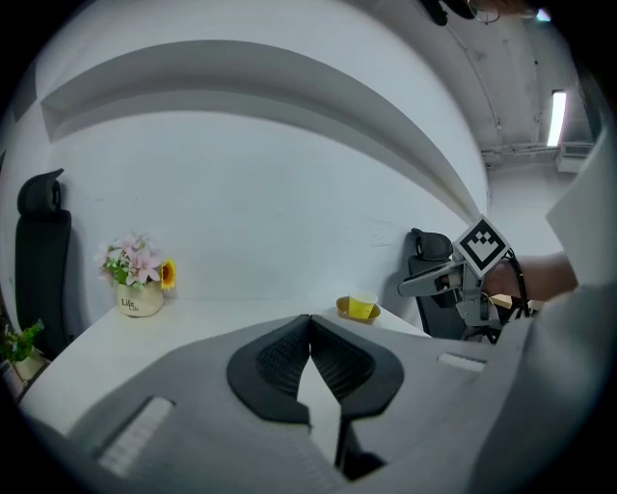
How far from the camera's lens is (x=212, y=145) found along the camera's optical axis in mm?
317

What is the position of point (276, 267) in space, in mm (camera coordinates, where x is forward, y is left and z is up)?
(434, 99, -67)

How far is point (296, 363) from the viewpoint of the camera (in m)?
0.085

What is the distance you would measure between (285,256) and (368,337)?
0.385 metres

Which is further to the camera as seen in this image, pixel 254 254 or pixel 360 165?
pixel 360 165

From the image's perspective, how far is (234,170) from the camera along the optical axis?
0.354 metres

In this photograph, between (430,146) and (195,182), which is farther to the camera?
(430,146)

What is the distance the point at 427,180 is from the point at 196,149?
1.167 metres

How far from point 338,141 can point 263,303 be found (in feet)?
2.011

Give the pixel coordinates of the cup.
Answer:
[363,306]

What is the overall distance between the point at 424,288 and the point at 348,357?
206 millimetres

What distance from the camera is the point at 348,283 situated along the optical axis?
21.71 inches

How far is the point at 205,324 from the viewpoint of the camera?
269mm

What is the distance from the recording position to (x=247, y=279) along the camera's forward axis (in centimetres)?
40.4

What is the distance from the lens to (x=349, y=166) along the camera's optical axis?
49.3 cm

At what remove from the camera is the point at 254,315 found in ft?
1.129

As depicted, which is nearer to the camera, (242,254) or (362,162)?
(242,254)

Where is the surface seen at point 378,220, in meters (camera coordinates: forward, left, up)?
(0.580, -0.297, 0.109)
